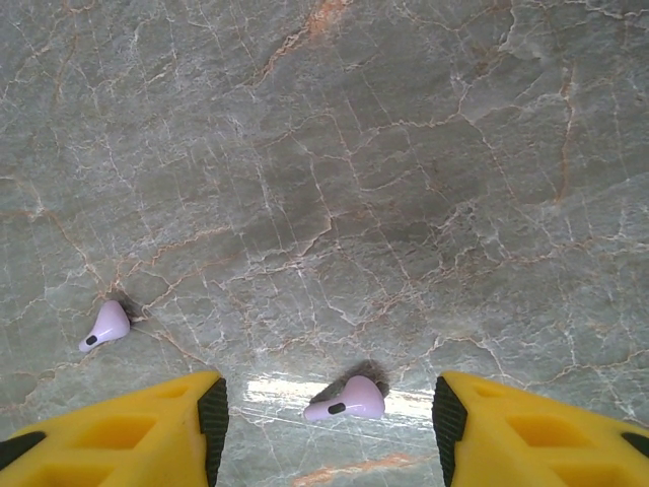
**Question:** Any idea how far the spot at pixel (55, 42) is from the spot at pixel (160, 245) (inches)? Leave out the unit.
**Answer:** 4.0

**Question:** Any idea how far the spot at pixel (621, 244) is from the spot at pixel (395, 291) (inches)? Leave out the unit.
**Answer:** 2.9

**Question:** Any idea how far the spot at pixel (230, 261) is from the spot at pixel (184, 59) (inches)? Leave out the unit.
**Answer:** 3.2

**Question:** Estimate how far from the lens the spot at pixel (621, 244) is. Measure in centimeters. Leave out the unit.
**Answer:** 12.4

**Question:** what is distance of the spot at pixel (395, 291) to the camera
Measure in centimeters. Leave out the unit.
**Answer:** 14.4

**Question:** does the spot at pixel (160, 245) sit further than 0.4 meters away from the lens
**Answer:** no

